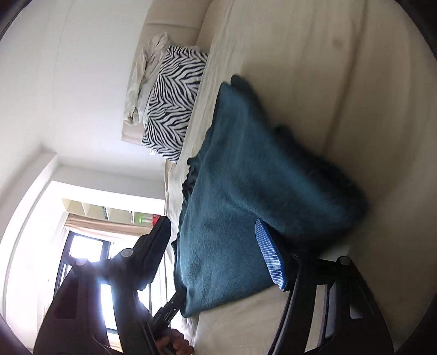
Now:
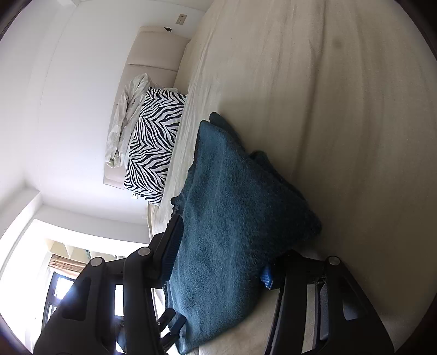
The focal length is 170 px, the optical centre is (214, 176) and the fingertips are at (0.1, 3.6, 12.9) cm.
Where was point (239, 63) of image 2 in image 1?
[265, 25]
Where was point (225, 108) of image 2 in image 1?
[248, 70]
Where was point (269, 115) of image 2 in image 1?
[298, 85]
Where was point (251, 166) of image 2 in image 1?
[274, 141]
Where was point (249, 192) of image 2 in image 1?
[272, 169]
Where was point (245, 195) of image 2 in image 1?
[267, 172]
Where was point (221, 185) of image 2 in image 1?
[241, 155]
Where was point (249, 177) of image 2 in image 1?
[272, 152]
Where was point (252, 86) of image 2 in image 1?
[279, 50]
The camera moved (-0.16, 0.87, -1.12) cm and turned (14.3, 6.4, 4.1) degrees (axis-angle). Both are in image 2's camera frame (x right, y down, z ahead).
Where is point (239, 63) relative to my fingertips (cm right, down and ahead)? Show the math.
In image 1: (265, 25)
Lens distortion: too large to triangulate
Estimated depth ≈ 20.2 cm
Right of the camera ≈ 3.5 cm
Down from the camera ≈ -16.1 cm
From the fingertips = (right, down, depth) - fingertips = (3.5, -16.1, 20.2) - (0.1, 3.6, 12.9) = (3.4, -19.7, 7.3) cm
Between the fingers? no
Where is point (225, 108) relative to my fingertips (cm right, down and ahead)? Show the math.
In image 1: (248, 70)
Lens distortion: too large to triangulate
Estimated depth ≈ 22.4 cm
Right of the camera ≈ 1.5 cm
Down from the camera ≈ -9.5 cm
From the fingertips = (right, down, depth) - fingertips = (1.5, -9.5, 22.4) - (0.1, 3.6, 12.9) = (1.4, -13.1, 9.5) cm
Between the fingers? no
